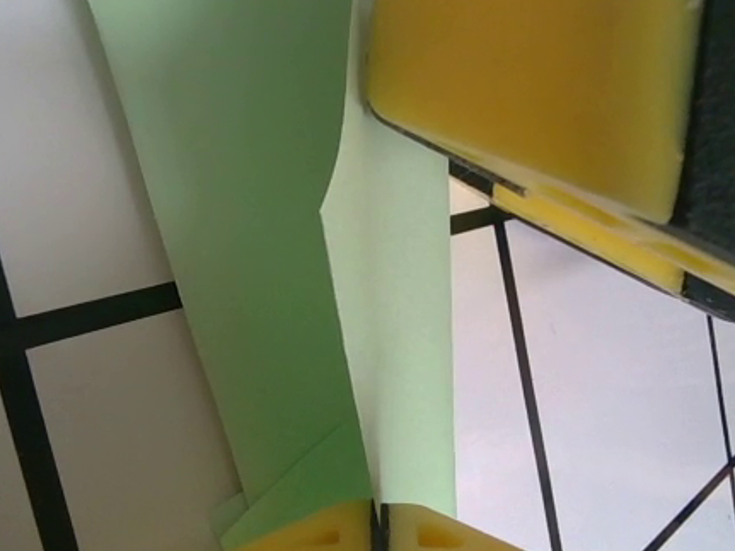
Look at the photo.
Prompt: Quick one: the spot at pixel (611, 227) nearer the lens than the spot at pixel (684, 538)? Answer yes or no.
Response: Yes.

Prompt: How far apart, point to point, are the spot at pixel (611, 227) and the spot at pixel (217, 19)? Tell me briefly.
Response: I get 6.3 cm.

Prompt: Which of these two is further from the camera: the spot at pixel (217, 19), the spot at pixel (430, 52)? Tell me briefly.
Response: The spot at pixel (217, 19) is further.

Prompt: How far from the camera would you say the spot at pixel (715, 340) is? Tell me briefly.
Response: 21.9 cm, roughly.

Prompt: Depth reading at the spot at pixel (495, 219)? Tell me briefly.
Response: Looks like 14.7 cm.

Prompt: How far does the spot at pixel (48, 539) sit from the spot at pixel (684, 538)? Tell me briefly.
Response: Roughly 18.2 cm.

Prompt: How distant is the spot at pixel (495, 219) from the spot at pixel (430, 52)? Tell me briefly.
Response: Approximately 7.6 cm.

